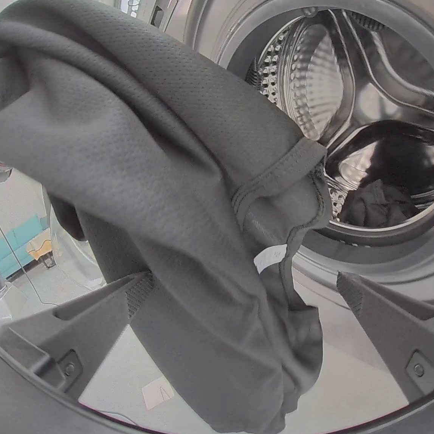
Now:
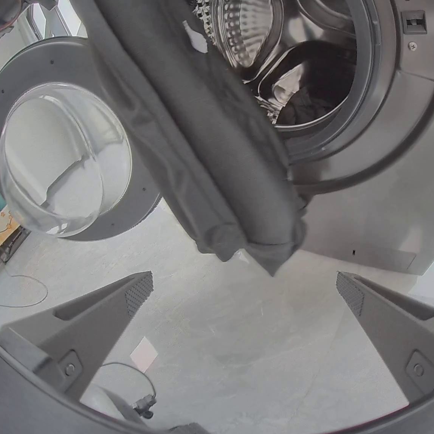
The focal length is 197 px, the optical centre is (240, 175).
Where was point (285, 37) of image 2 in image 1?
[356, 112]
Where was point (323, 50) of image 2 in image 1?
[397, 129]
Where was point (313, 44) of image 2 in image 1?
[387, 124]
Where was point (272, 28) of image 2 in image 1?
[342, 101]
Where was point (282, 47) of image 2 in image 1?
[352, 123]
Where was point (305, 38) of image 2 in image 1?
[378, 117]
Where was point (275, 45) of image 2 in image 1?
[346, 121]
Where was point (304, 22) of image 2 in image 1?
[378, 97]
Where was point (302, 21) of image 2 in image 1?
[375, 95]
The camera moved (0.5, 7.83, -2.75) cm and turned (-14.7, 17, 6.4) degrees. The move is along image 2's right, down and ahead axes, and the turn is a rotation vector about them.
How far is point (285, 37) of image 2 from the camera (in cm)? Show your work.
Match in image 1: (356, 112)
Lens distortion: too large to triangulate
Depth by eye ≈ 40.7 cm
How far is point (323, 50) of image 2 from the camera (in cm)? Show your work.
Match in image 1: (397, 129)
Lens distortion: too large to triangulate
Depth by eye ≈ 39.0 cm
